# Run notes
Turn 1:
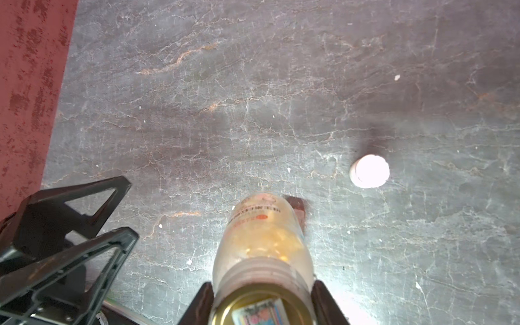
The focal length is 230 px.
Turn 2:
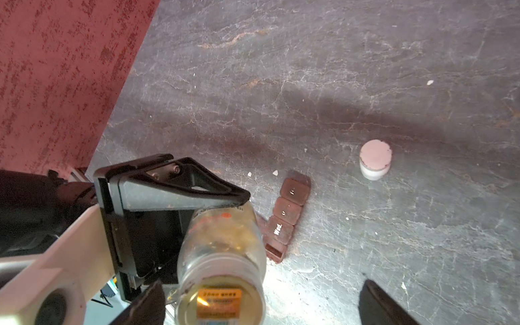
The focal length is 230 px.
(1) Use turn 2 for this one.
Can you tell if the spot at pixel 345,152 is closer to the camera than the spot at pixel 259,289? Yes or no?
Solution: no
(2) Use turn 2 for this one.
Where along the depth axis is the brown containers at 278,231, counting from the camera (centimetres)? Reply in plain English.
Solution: In camera coordinates, the brown containers at 278,231 has a depth of 32.9 cm.
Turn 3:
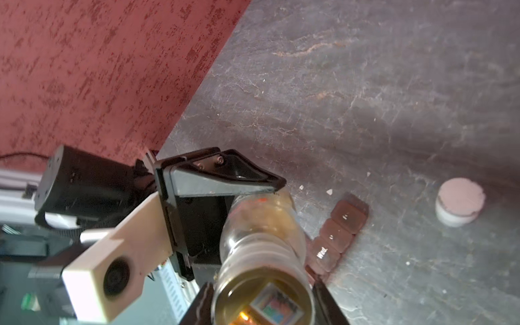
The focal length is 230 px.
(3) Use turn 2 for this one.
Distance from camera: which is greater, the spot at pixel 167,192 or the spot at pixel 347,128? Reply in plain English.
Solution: Comparing how far the spot at pixel 167,192 and the spot at pixel 347,128 are from the camera, the farther is the spot at pixel 347,128.
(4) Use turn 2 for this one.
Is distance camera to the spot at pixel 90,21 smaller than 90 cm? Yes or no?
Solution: yes
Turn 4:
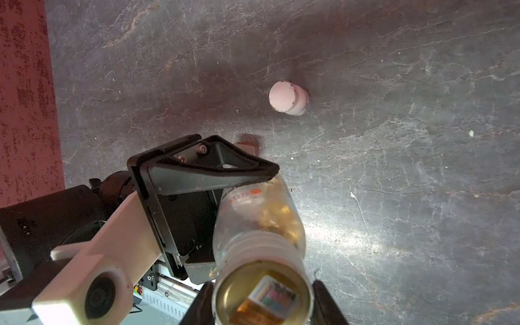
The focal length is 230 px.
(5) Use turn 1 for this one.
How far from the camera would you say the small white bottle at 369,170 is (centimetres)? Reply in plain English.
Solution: The small white bottle at 369,170 has a depth from the camera of 23.5 cm.
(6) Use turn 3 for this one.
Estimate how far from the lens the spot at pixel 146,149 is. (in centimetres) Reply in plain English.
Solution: The camera sees the spot at pixel 146,149 at a depth of 73.7 cm.
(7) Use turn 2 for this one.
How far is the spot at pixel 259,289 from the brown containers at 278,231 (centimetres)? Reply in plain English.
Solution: Measured point to point, the spot at pixel 259,289 and the brown containers at 278,231 are 23.4 cm apart.
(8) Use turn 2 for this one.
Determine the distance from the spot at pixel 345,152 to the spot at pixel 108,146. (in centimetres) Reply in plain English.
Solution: The distance of the spot at pixel 345,152 from the spot at pixel 108,146 is about 57.9 cm.
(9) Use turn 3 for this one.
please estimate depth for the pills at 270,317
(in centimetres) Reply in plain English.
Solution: The pills at 270,317 has a depth from the camera of 8.0 cm.
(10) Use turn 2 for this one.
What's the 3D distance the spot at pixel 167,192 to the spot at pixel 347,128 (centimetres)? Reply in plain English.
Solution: In the real scene, the spot at pixel 167,192 and the spot at pixel 347,128 are separated by 27.9 cm, point to point.
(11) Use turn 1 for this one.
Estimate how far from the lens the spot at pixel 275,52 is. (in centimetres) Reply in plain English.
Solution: The range from the camera to the spot at pixel 275,52 is 35.8 cm.
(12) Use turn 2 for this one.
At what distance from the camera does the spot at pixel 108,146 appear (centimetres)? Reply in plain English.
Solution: From where the picture was taken, the spot at pixel 108,146 is about 58.9 cm away.
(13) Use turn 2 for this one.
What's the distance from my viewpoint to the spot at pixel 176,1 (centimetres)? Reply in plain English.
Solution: The camera is separated from the spot at pixel 176,1 by 58.3 cm.
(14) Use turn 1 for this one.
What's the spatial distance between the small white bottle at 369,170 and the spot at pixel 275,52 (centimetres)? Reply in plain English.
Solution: Between the small white bottle at 369,170 and the spot at pixel 275,52, the distance is 22.7 cm.
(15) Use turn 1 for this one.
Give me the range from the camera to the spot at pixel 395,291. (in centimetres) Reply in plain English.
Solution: Measured from the camera, the spot at pixel 395,291 is 28.1 cm away.
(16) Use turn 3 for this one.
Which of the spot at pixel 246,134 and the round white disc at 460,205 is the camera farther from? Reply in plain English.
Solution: Of the pair the spot at pixel 246,134 and the round white disc at 460,205, the one farther out is the spot at pixel 246,134.
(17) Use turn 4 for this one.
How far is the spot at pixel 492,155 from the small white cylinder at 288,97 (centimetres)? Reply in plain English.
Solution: The real-world distance between the spot at pixel 492,155 and the small white cylinder at 288,97 is approximately 22.4 cm.
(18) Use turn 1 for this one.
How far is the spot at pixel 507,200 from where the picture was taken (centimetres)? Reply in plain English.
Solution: The estimated depth of the spot at pixel 507,200 from the camera is 25.7 cm.
